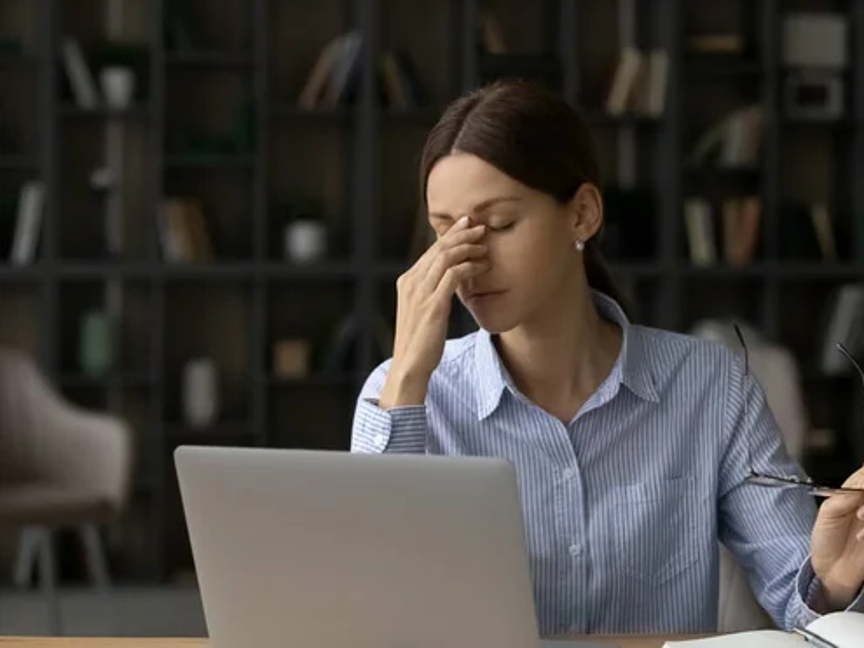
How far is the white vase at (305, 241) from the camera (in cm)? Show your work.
Edges: (305, 219), (305, 263)
Actual span ≈ 15.4 cm
Span in pixels = 263 - 219 = 44 px
Focal length ≈ 3160 px
Depth = focal length * actual span / span in pixels = 3160 * 15.4 / 44 = 1106.0 cm
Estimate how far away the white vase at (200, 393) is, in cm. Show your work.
Edges: (200, 357), (200, 428)
Actual span ≈ 24.6 cm
Span in pixels = 428 - 357 = 71 px
Depth = focal length * actual span / span in pixels = 3160 * 24.6 / 71 = 1094.9 cm
